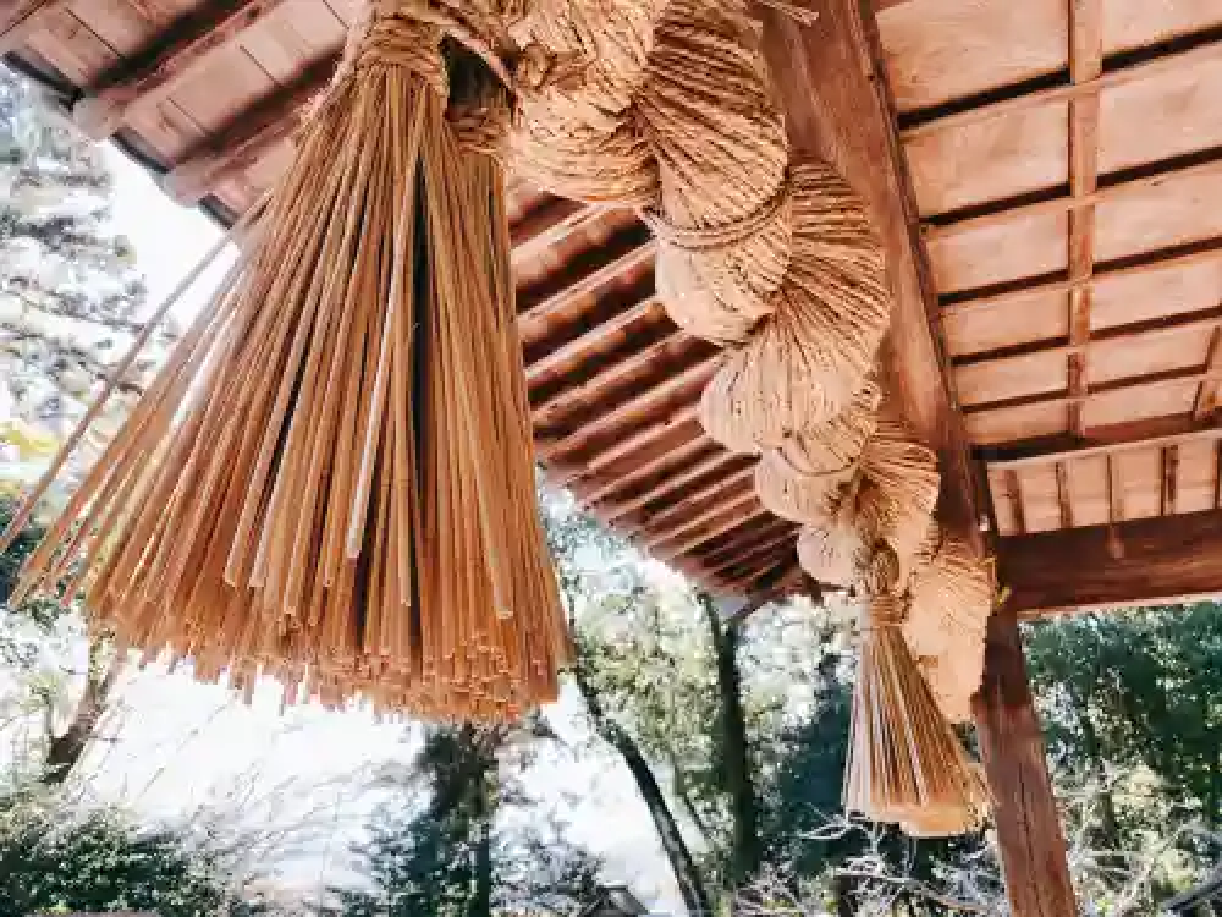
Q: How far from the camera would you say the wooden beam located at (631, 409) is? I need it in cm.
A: Close to 399.3 centimetres.
